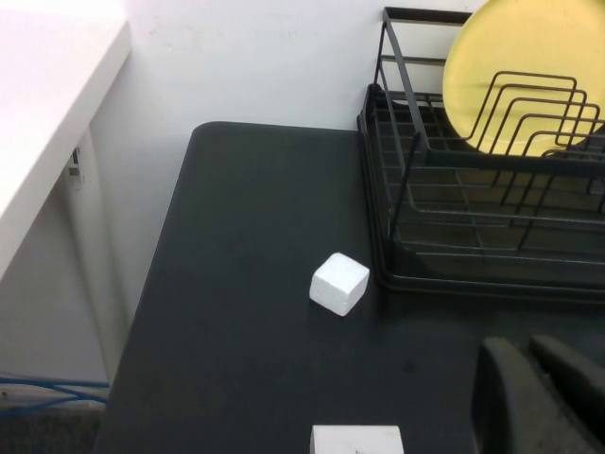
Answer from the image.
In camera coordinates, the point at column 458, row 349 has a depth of 0.437 meters.
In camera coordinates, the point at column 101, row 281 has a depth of 0.796 meters.
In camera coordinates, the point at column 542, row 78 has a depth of 0.588 meters.
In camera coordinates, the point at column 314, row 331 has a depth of 0.440 meters.
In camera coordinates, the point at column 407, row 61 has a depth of 0.685 meters.
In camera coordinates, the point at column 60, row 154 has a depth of 0.468 meters.
